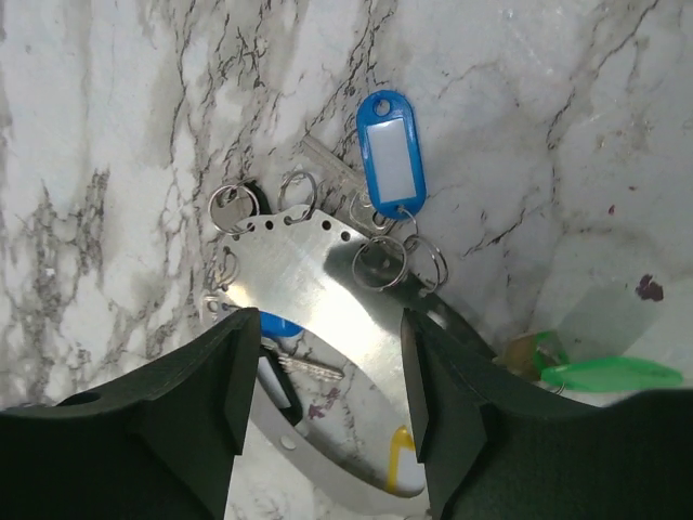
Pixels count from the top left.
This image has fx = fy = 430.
> When you look at this photo, can you tell me which of the two, the blue-tagged key at 390,153 or the green tag at 613,374, is positioned farther away from the camera that took it?
the blue-tagged key
> What's the camera depth reading for the yellow tag at 401,465? Give it in centimeters.
around 20 cm
> Can the hand, opened 5 cm, get around the blue-tagged key at 390,153?
yes
> how long is the thing, the blue-tagged key at 390,153
Give it in centimeters.
around 5 cm
